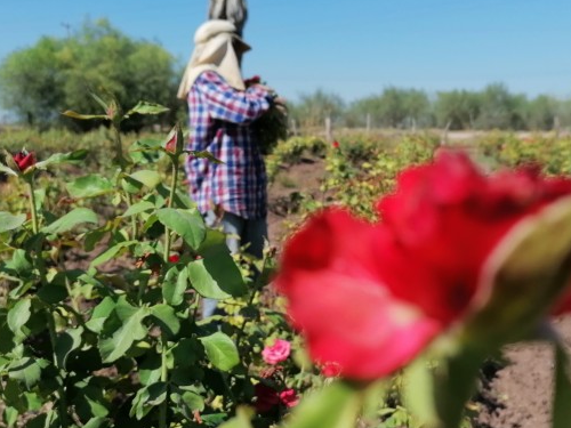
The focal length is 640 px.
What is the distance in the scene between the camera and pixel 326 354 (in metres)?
0.23

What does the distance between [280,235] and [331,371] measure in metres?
4.43

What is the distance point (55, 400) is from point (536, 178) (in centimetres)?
128

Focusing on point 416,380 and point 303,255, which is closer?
point 303,255

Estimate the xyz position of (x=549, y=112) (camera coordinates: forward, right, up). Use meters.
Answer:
(47.31, 19.40, 7.43)

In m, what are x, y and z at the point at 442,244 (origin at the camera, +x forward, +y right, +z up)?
(0.23, 0.06, -0.01)

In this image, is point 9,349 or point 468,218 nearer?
point 468,218

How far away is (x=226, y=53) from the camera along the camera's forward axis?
3151 mm

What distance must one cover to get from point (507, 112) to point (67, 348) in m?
48.4

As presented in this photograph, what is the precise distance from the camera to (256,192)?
10.2 feet

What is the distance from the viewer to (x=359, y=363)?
0.75ft

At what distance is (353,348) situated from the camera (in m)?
0.24

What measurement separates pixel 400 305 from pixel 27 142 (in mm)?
13125

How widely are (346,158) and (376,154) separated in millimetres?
1144

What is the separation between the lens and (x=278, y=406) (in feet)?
5.34

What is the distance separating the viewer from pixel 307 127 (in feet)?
52.6

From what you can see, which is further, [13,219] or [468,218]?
[13,219]

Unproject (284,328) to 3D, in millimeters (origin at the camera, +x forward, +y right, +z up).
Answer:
(2192, -2, -394)

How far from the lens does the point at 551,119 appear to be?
46.0 meters

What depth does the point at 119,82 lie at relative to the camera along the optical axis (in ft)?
90.5

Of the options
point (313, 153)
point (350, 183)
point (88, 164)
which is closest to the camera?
point (350, 183)

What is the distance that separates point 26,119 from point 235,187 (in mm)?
27517

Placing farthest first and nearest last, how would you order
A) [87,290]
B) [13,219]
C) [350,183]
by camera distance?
1. [350,183]
2. [87,290]
3. [13,219]
